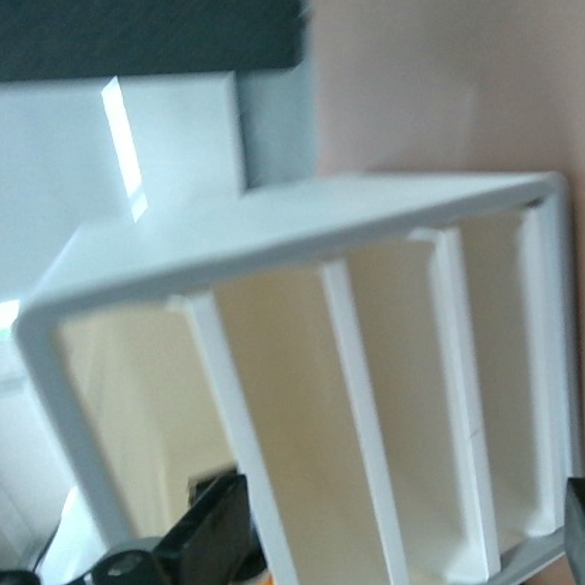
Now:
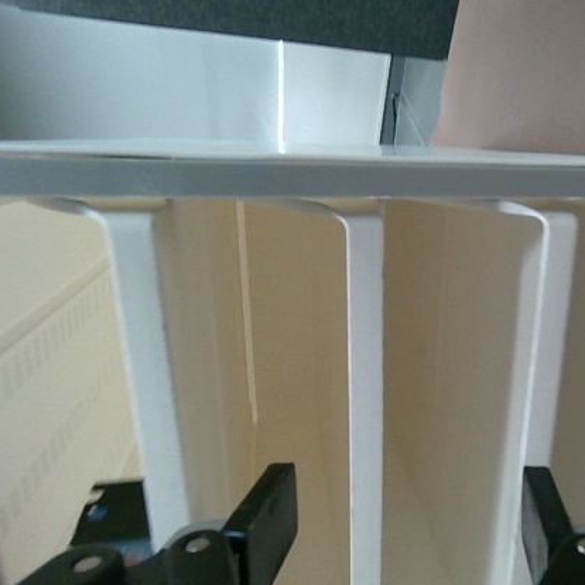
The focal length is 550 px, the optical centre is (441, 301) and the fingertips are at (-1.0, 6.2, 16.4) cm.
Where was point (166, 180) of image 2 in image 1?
[219, 270]
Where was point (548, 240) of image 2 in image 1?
[445, 249]
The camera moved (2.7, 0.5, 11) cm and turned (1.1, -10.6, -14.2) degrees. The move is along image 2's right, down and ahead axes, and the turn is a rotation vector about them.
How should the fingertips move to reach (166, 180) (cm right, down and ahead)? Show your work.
Match in image 1: (219, 270)
Lens distortion: small
Without the rotation = (219, 270) rotated by (-1.1, 10.6, 14.2) degrees = (342, 243)
Disparity in x = 342 - 166 = 176 px
Pixels from centre = 342 - 441 = -99 px
Depth = (focal length * move right - pixels from centre * move ahead) / disparity = (550 * 2.7 - (-99) * 11) / 176 = (1485 - (-1089)) / 176 = 2574 / 176 = 14.6 cm
Right of the camera = (x - centre x) * depth / focal length = (166 - 441) * 14.6 / 550 = -7.3 cm
Down from the camera = (y - centre y) * depth / focal length = (180 - 301) * 14.6 / 550 = -3.2 cm
Offset = (right, down, depth) - fingertips = (-7.3, -3.2, 14.6) - (-1.0, 6.2, 16.4) = (-6.3, -9.4, -1.8) cm
Between the fingers? no
